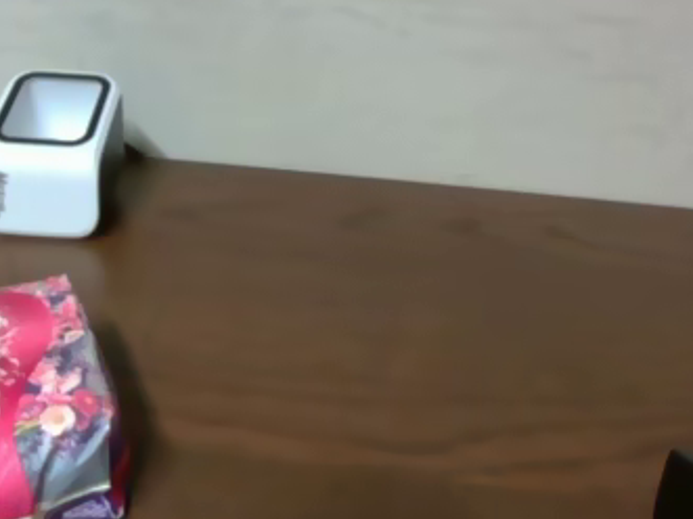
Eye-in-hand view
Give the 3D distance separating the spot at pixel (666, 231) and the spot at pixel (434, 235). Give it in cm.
20.5
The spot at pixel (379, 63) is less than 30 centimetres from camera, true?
No.
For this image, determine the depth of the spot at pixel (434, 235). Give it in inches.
21.1
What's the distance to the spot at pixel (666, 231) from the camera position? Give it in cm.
58.5
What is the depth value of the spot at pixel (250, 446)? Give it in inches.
12.8
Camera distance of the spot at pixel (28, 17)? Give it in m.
0.558
